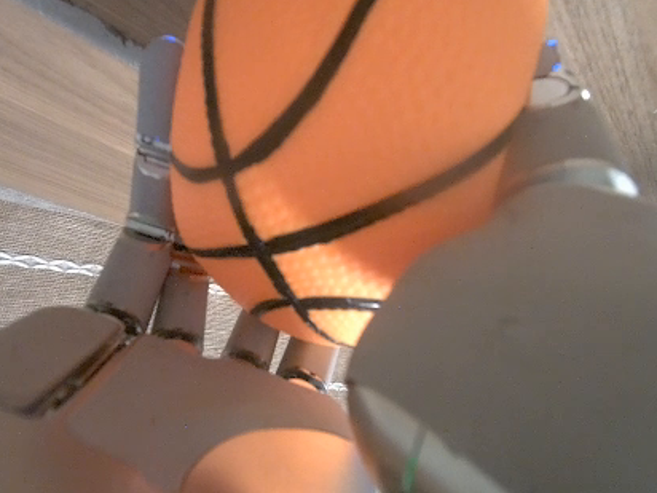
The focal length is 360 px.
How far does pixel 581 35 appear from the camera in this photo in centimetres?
16.1

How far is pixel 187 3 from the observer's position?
0.142 meters

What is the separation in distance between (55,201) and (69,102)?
175 millimetres

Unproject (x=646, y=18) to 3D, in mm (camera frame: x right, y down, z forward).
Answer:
(112, -75, 156)

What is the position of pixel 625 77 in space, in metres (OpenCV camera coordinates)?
(0.124, -0.066, 0.182)

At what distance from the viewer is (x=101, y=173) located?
268 mm

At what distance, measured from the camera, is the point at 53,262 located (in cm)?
31.8

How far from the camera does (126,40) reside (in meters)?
0.157

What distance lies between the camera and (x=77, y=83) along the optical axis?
181 millimetres

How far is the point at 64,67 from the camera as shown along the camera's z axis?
171mm

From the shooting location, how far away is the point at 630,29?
6.29 inches

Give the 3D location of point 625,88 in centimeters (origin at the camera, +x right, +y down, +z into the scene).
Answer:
(12.8, -6.3, 18.7)

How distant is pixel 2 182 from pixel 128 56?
0.784ft

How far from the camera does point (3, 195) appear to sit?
29.7 centimetres
